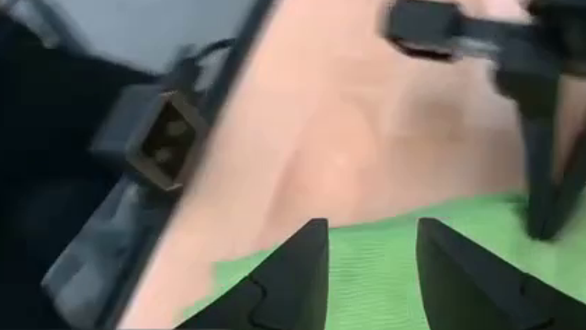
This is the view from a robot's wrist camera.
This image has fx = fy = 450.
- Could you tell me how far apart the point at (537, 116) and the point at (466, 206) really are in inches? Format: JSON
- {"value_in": 2}
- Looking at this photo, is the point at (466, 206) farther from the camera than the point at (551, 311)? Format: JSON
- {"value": true}
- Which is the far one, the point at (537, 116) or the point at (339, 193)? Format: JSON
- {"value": "point at (339, 193)"}
